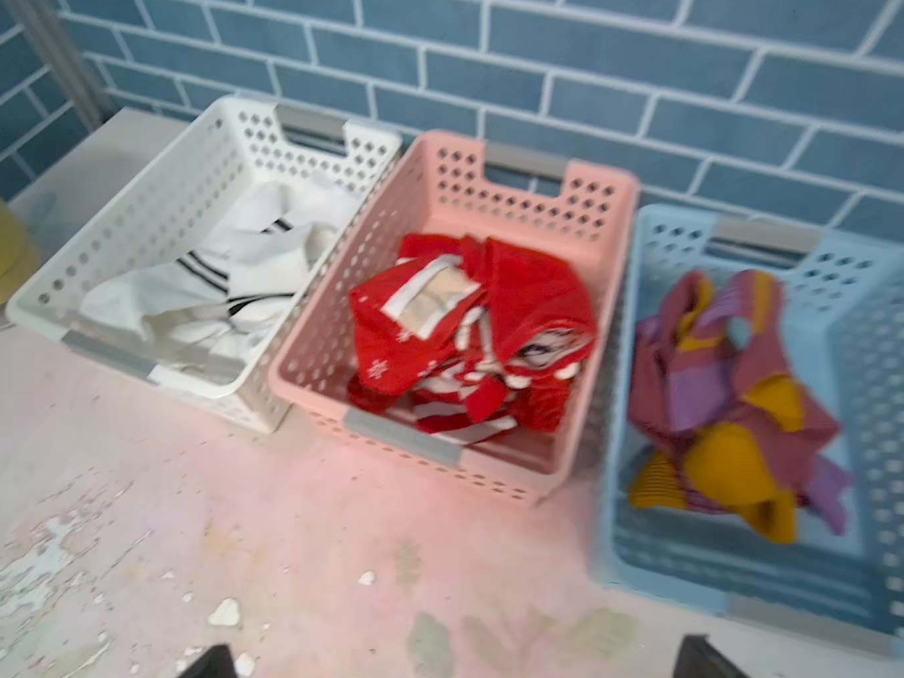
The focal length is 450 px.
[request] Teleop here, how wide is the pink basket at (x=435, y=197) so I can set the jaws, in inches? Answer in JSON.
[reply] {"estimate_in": 8.5}
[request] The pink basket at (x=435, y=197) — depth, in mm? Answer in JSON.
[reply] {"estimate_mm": 476}
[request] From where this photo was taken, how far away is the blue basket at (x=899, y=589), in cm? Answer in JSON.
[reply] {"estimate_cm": 30.0}
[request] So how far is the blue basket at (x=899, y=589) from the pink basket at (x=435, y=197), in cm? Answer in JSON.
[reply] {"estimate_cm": 48.3}
